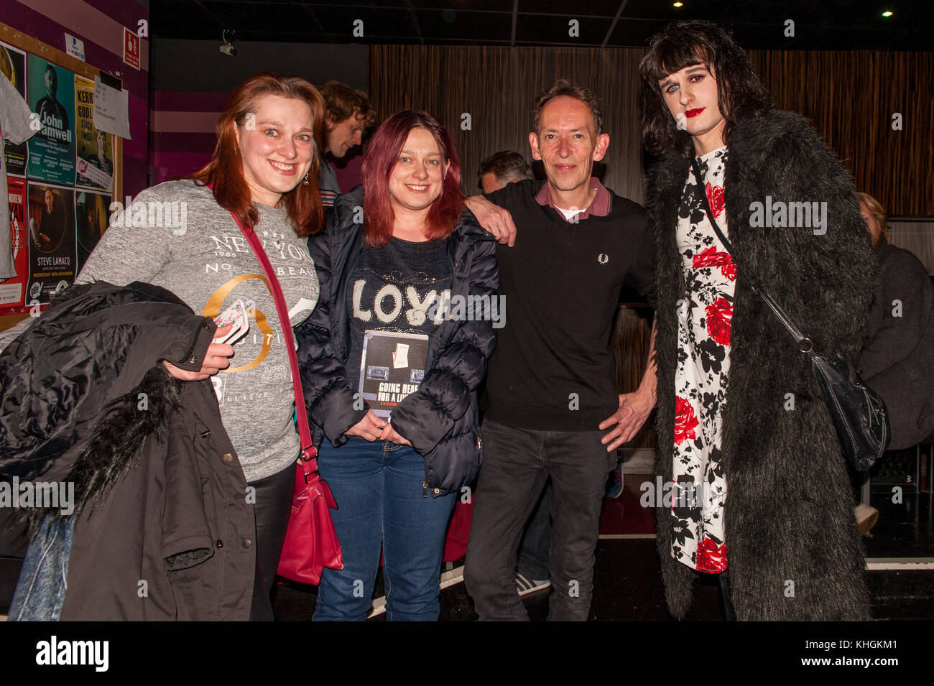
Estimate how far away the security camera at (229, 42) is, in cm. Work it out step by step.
Edge pixels: (227, 29), (227, 56)
Actual size ≈ 22.6 cm
Apparent size = 56 - 29 = 27 px
Focal length ≈ 600 px
Distance = focal length × actual size / apparent size = 600 × 22.6 / 27 = 502.2 cm
